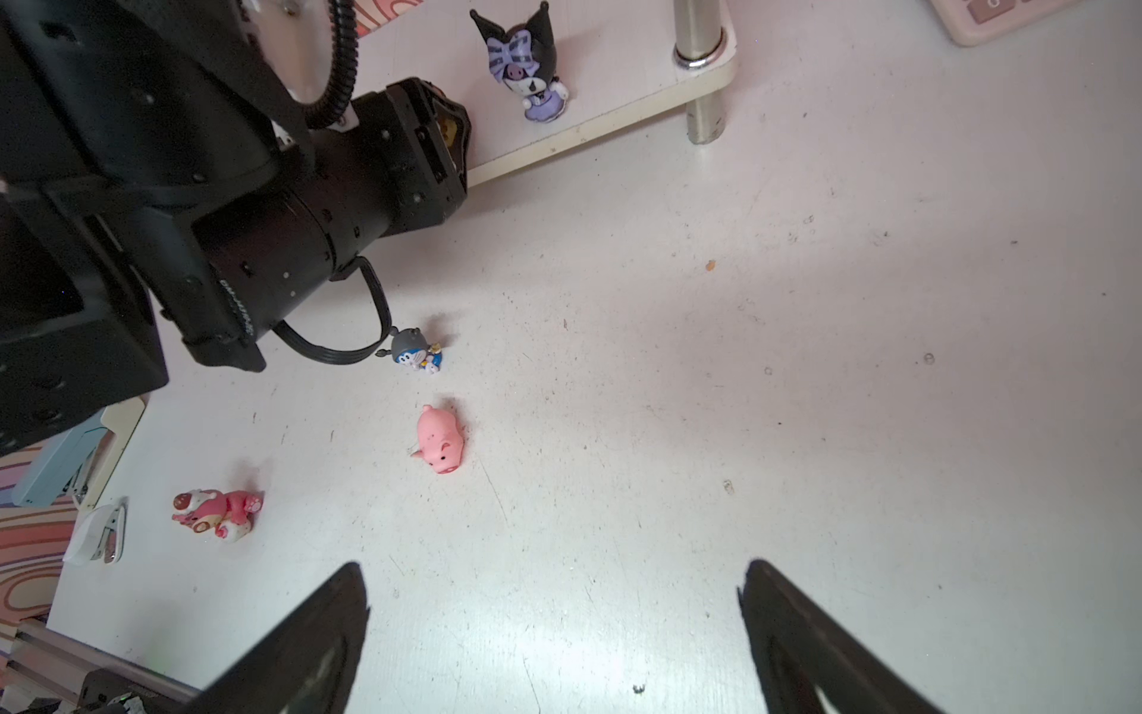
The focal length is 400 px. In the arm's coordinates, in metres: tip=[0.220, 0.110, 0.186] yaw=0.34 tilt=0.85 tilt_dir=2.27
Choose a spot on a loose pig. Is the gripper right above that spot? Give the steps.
Loose pig: pixel (438, 438)
Where the gripper would land: (658, 531)
Error right in the image ≈ -0.157 m
Error up in the image ≈ 0.058 m
Image right, in the arm's axes = (cos(yaw), sin(yaw)) = (cos(0.34), sin(0.34)) = (0.943, 0.333)
Image up, in the arm's axes = (-sin(yaw), cos(yaw)) = (-0.333, 0.943)
Move = error right * image right + error up * image up = -0.157 * (0.943, 0.333) + 0.058 * (-0.333, 0.943) = (-0.167, 0.002) m
Goal = tip + move = (0.220, 0.110) + (-0.167, 0.002) = (0.053, 0.112) m
Length of the move = sqrt((-0.167)^2 + 0.002^2) = 0.167 m
Lined up (within 0.02 m)? 0.167 >= 0.02, so no
